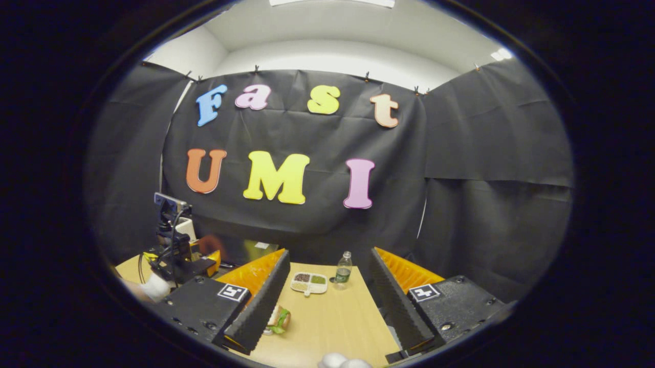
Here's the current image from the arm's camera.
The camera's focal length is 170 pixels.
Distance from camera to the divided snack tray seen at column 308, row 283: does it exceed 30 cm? yes
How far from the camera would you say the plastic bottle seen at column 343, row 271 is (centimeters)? From where the picture was taken, the plastic bottle seen at column 343, row 271 is about 58 cm away.
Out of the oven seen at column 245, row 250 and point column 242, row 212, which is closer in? Of point column 242, row 212 and the oven seen at column 245, row 250, the one nearer the lens is the oven seen at column 245, row 250.
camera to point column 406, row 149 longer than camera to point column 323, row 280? yes
